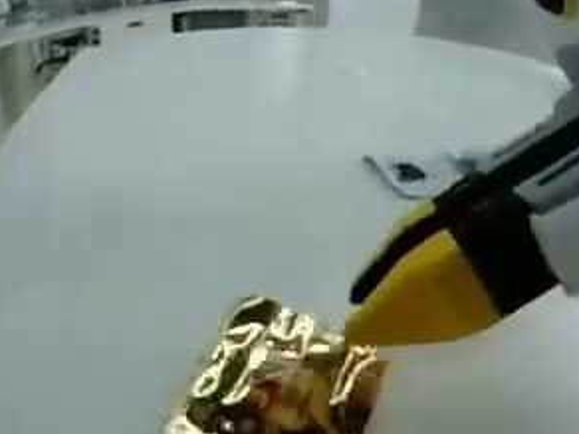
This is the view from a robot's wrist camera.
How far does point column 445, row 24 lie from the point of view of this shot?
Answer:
I'd say 118 inches.
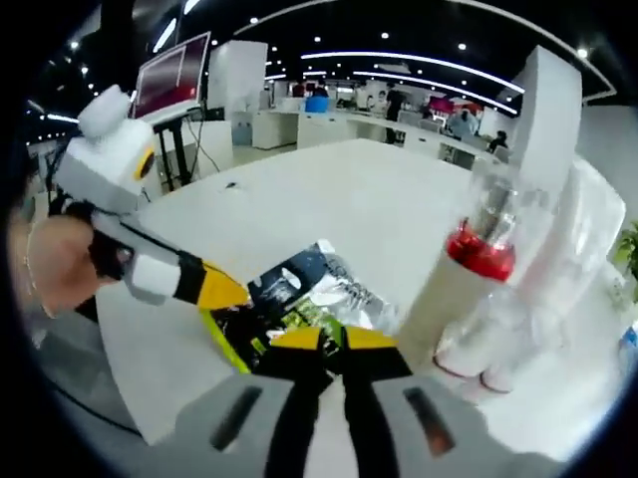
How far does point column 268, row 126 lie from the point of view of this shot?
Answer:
I'd say 127 inches.
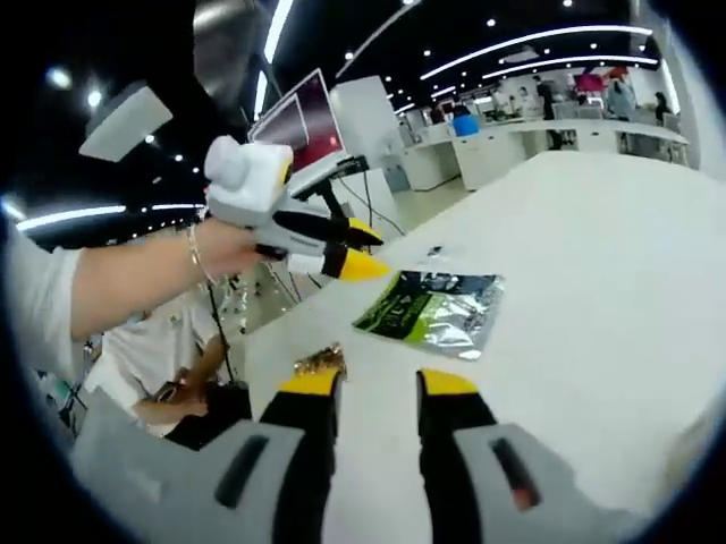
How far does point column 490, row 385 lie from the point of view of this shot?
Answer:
I'd say 6 inches.
